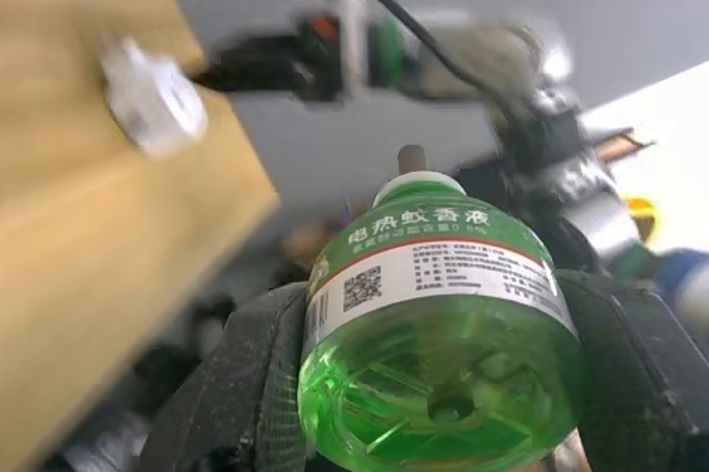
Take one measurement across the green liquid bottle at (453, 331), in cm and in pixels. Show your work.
Real span: about 3.8 cm
Edges: (306, 317), (577, 343)
Span in pixels = sqrt((577 - 306)^2 + (343 - 317)^2) = 272 px
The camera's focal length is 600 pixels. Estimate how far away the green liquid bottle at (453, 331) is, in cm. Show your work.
Distance from the camera = focal length * real span / span in pixels = 600 * 3.8 / 272 = 8.4 cm
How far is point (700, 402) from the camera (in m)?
0.064
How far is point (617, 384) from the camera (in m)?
0.075
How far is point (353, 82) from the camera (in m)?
0.406
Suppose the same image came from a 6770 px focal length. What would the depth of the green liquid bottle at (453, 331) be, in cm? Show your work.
Distance from the camera = focal length * real span / span in pixels = 6770 * 3.8 / 272 = 94.6 cm
